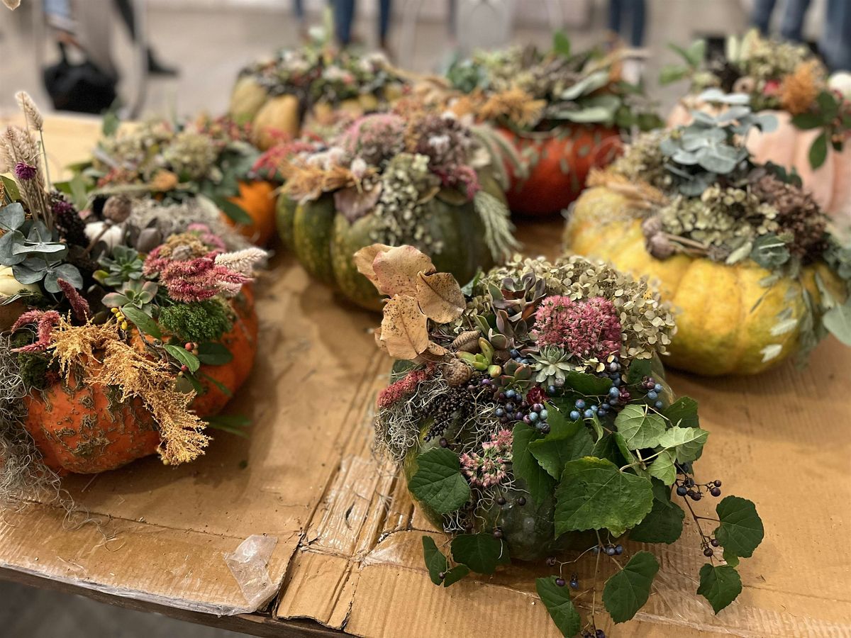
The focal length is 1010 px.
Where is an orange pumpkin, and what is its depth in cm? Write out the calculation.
Position in the image: (128, 424)
Edge pixels: (39, 449), (255, 347)
Size in the image = √((255 - 39)² + (449 - 347)²) = 239 px
Real size ≈ 22.4 cm
Distance = focal length × real size / size in the image = 1010 × 22.4 / 239 = 94.7 cm
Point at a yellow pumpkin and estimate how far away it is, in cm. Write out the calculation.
Position in the image: (699, 290)
Edge pixels: (571, 217), (796, 347)
Size in the image = √((796 - 571)² + (347 - 217)²) = 260 px
Real size ≈ 27.2 cm
Distance = focal length × real size / size in the image = 1010 × 27.2 / 260 = 105.7 cm
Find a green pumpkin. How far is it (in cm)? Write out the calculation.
Position in the image: (349, 237)
Edge pixels: (284, 244), (484, 234)
Size in the image = √((484 - 284)² + (244 - 234)²) = 200 px
Real size ≈ 22.6 cm
Distance = focal length × real size / size in the image = 1010 × 22.6 / 200 = 114.1 cm
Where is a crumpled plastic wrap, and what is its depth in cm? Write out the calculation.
Position in the image: (254, 569)
Edge pixels: (251, 535), (255, 611)
Size in the image = √((255 - 251)² + (611 - 535)²) = 76 px
Real size ≈ 6.9 cm
Distance = focal length × real size / size in the image = 1010 × 6.9 / 76 = 91.7 cm
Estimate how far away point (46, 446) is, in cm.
96.0
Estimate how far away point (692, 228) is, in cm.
107.5
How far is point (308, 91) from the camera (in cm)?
141.7
